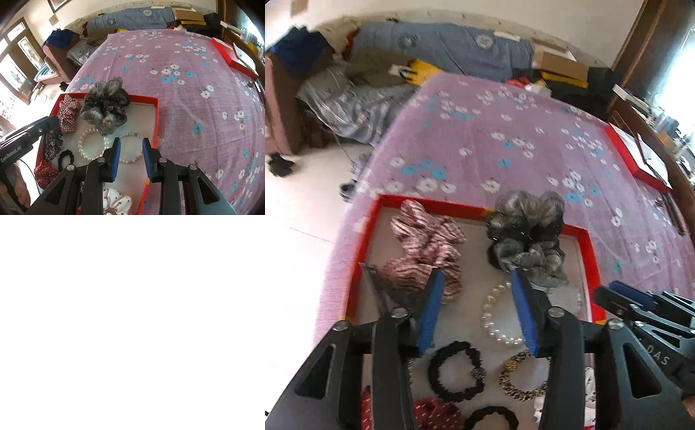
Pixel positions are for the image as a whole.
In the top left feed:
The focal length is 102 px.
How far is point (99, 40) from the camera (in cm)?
120.7
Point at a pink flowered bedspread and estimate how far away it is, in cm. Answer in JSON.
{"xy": [190, 82], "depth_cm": 21.9}
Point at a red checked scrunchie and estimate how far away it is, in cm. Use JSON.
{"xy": [68, 114], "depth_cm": 18.9}
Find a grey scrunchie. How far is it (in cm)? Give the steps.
Pixel: (106, 107)
Opposite edges: (92, 124), (122, 88)
Apparent size = √((122 - 92)² + (124 - 88)²) = 47 px
Real size ≈ 8.3 cm
Depth = focal length × real size / apparent size = 102 × 8.3 / 47 = 18.0 cm
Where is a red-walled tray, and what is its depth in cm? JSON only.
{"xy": [155, 119], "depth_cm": 17.9}
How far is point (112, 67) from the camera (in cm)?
29.9
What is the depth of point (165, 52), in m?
0.297
